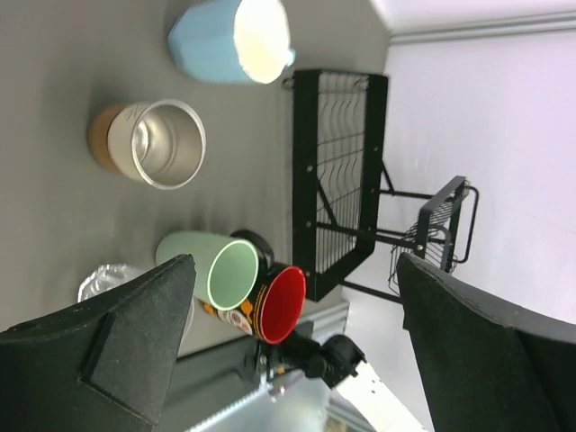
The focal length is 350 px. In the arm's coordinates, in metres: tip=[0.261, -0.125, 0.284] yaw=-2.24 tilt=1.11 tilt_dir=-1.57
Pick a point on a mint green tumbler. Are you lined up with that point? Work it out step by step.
Mint green tumbler: pixel (227, 260)
Spot straight below the gripper: (24, 193)
Gap right in the picture ~ 0.170 m
Gap up in the picture ~ -0.108 m
Picture right, in the arm's axes = (cos(yaw), sin(yaw)) = (cos(-2.24), sin(-2.24)) = (-0.620, -0.784)
Picture up, in the arm's axes = (-sin(yaw), cos(yaw)) = (0.784, -0.620)
Move = gap right * picture right + gap up * picture up = 0.170 * (-0.620, -0.784) + (-0.108) * (0.784, -0.620) = (-0.190, -0.066) m
Goal = tip + move = (0.261, -0.125) + (-0.190, -0.066) = (0.071, -0.191) m
Distance to move = sqrt((-0.190)**2 + (-0.066)**2) = 0.201 m
Lined up (within 0.02 m)? 0.201 >= 0.02, so no
